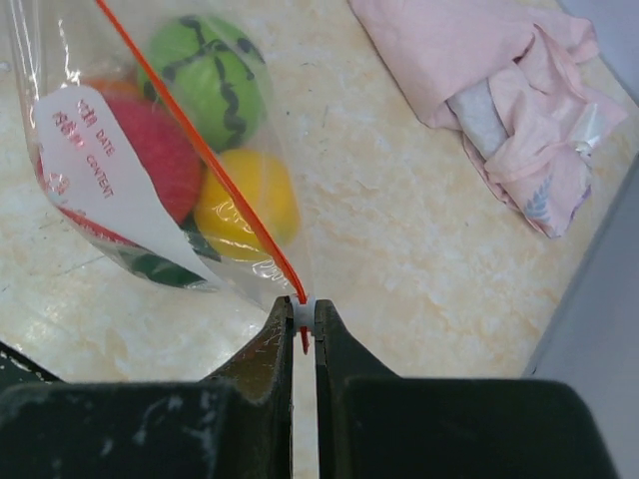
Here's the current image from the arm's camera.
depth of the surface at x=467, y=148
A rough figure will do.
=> Approx. 45 cm.
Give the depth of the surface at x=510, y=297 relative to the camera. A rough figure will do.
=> Approx. 46 cm.
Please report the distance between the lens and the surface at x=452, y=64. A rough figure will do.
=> Approx. 38 cm.
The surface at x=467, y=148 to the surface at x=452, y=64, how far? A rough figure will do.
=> Approx. 10 cm.
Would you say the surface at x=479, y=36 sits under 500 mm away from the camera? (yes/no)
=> Yes.
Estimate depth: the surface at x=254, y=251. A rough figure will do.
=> Approx. 20 cm.
